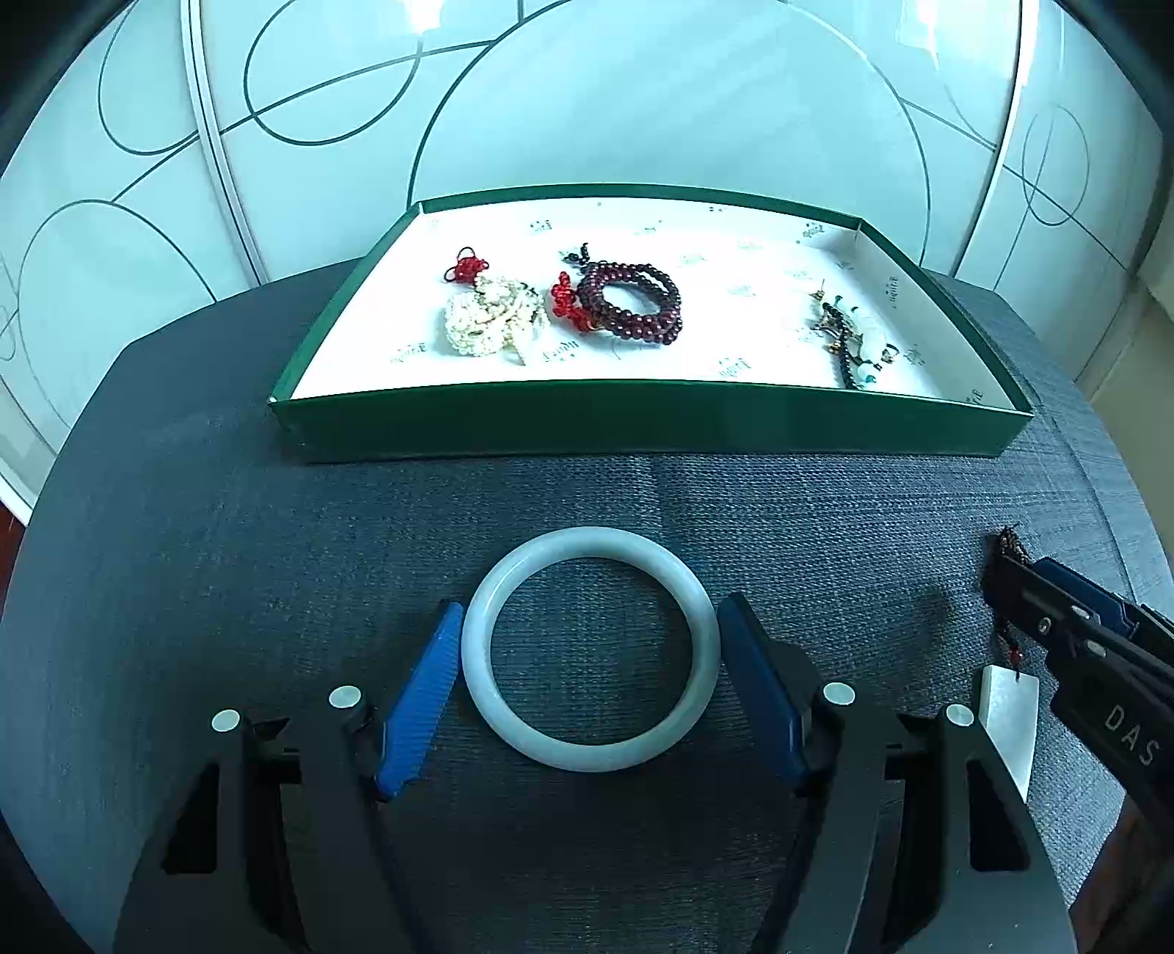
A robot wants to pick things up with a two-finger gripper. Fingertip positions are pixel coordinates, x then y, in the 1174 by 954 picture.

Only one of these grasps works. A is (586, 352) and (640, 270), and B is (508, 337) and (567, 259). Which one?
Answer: A

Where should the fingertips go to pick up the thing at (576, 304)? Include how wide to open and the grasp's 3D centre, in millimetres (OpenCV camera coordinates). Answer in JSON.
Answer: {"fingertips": [[550, 281], [650, 365]], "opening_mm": 89, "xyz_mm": [1, -84, 204]}

